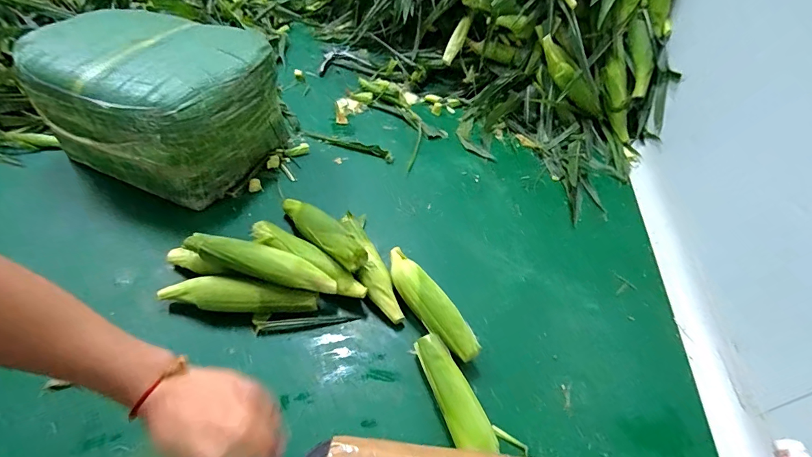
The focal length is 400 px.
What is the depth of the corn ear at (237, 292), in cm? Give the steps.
Endpoints: (159, 290), (318, 304)
Real size ~ 26.4 cm
Size in pixels = sqrt((318 - 159)**2 + (304 - 290)**2) = 160 px
Depth = focal length * real size / size in pixels = 400 * 26.4 / 160 = 66.0 cm
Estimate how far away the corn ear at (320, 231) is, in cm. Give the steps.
Endpoints: (283, 201), (366, 262)
Real size ~ 19.3 cm
Size in pixels = sqrt((366 - 283)**2 + (262 - 201)**2) = 103 px
Depth = focal length * real size / size in pixels = 400 * 19.3 / 103 = 75.0 cm
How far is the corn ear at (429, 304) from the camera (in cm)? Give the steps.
Endpoints: (389, 253), (477, 356)
Real size ~ 23.0 cm
Size in pixels = sqrt((477 - 389)**2 + (356 - 253)**2) = 135 px
Depth = focal length * real size / size in pixels = 400 * 23.0 / 135 = 68.1 cm
